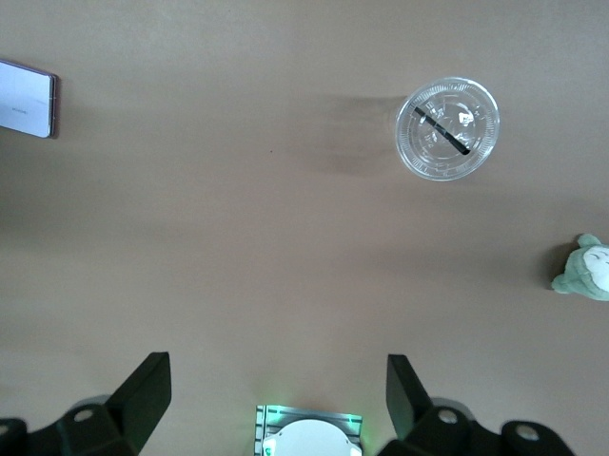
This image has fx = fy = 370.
depth from camera for pixel column 238, row 177
Tell me briefly.
Pixel column 238, row 177 appears at a camera distance of 52.3 centimeters.
From where this photo was taken, how far away is pixel column 214, row 105? Tell me briefly.
The z-distance from the camera to pixel column 214, row 105 is 49.0 centimeters.
Is pixel column 493, row 397 further away from the camera than pixel column 519, row 249? Answer yes or no.
Yes
Find the distance between pixel column 488, row 294 and the camera. Tell me briefly.
Pixel column 488, row 294 has a depth from the camera of 56.7 centimeters.
